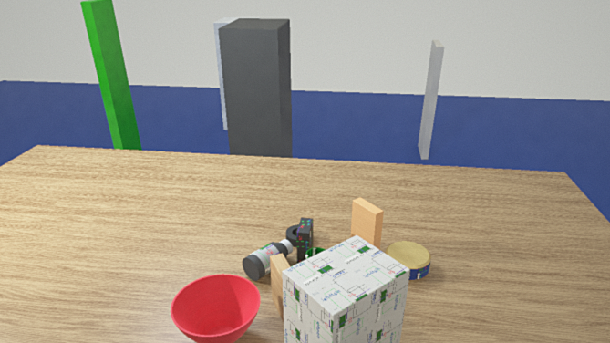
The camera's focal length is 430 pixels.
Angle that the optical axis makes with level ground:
26°
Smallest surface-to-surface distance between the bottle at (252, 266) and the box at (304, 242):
1.0 centimetres
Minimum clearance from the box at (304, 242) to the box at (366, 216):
7.6 centimetres
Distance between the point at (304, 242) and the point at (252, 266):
10.7 centimetres
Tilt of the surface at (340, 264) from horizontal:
0°
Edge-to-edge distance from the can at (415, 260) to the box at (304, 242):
14.3 centimetres
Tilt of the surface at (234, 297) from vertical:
31°
